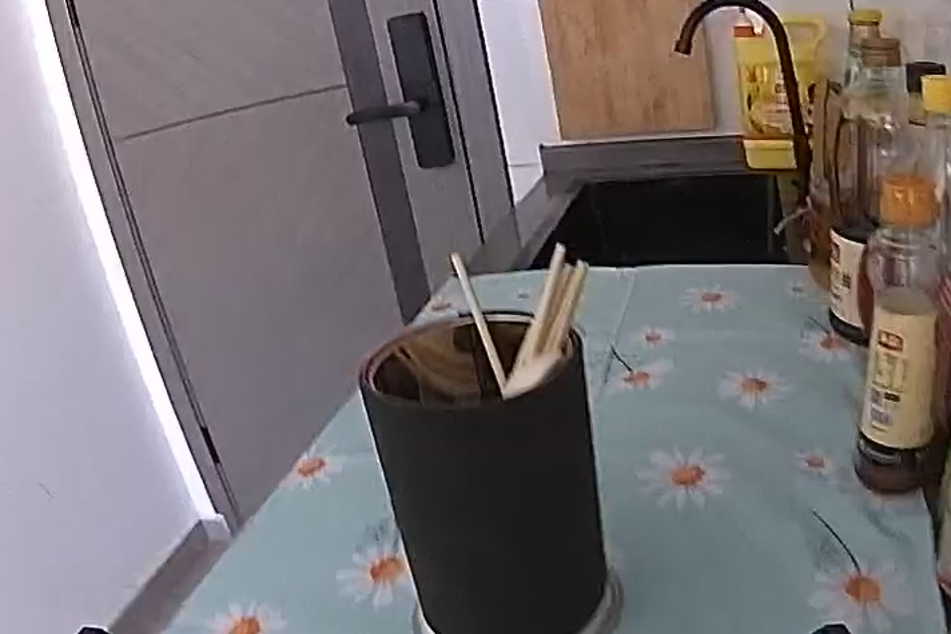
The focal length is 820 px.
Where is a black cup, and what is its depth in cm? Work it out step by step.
Position in the image: (492, 481)
Endpoints: (392, 500), (596, 477)
Size in the image = √((596 − 392)² + (500 − 477)²) = 205 px
True size ≈ 9.9 cm
Distance = focal length × true size / size in the image = 820 × 9.9 / 205 = 39.6 cm
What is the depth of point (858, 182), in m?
0.602
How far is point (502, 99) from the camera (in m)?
1.316
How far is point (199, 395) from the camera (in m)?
1.905
